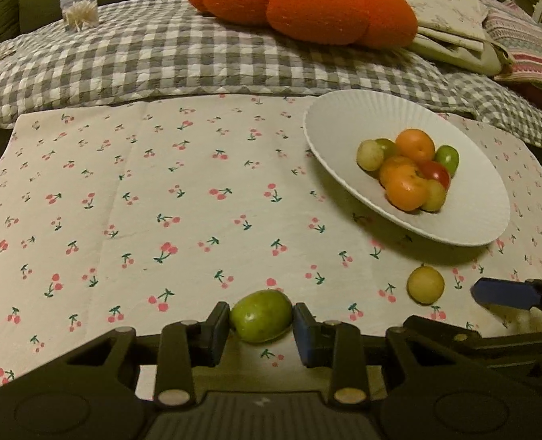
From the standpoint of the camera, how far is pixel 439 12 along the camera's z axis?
459 mm

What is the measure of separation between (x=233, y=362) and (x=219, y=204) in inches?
4.75

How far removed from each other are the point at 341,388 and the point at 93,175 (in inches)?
10.31

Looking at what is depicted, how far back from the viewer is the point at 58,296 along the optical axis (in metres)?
0.162

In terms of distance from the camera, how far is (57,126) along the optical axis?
28.0cm

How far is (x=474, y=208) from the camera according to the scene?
0.760 feet

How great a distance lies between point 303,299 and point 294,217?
6.5 cm

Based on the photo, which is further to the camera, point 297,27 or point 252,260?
point 297,27

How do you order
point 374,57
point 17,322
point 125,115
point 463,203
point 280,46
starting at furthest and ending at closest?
point 374,57 → point 280,46 → point 125,115 → point 463,203 → point 17,322

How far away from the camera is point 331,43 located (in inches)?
13.18

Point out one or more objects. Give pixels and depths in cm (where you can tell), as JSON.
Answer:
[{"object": "small clear box", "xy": [79, 9]}, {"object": "green fruit", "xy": [261, 316], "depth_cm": 14.1}, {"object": "yellow fruit", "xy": [425, 284], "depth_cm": 18.2}]

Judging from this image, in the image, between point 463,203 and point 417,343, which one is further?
point 463,203

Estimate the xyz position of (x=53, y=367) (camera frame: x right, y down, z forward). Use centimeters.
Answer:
(-5.8, 3.8, 5.6)

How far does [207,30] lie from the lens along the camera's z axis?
0.334 meters

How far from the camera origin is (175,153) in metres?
0.264

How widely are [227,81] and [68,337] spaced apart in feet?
1.004

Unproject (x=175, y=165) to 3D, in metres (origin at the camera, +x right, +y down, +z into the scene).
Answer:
(-0.084, -0.049, 0.252)

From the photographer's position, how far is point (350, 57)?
1.200ft
